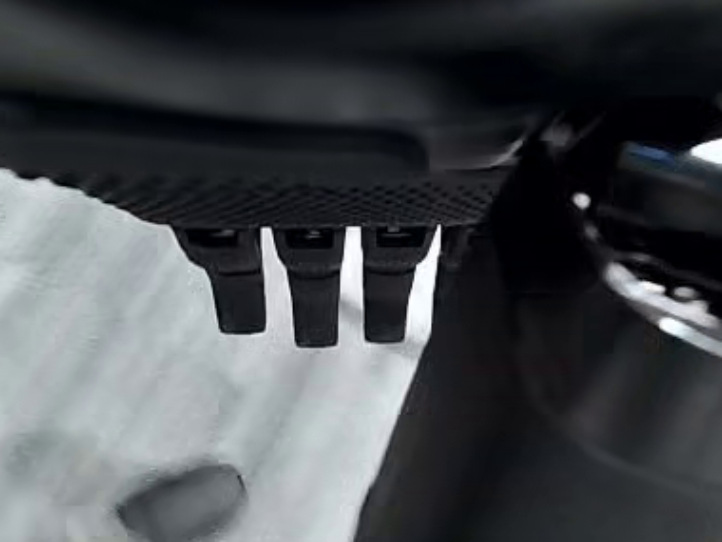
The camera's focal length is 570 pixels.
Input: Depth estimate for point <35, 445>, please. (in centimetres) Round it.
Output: Around 57 centimetres.
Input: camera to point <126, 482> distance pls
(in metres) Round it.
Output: Around 0.58 metres.
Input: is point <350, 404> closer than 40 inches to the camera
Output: Yes.
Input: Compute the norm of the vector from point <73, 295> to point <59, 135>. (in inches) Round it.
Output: Around 24 inches.
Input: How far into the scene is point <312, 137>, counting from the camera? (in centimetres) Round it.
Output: Around 6 centimetres.
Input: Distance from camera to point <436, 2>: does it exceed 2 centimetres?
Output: Yes.
